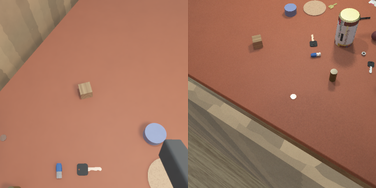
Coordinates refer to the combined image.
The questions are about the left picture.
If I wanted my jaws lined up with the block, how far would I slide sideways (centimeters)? 3.6 to the right
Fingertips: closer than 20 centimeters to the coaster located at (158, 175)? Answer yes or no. no
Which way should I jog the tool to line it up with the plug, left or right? left
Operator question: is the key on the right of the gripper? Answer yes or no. yes
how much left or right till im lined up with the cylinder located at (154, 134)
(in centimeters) 19.6 to the right
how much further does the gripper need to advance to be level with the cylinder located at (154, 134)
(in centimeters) 25.5
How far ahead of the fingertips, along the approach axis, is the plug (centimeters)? 21.1
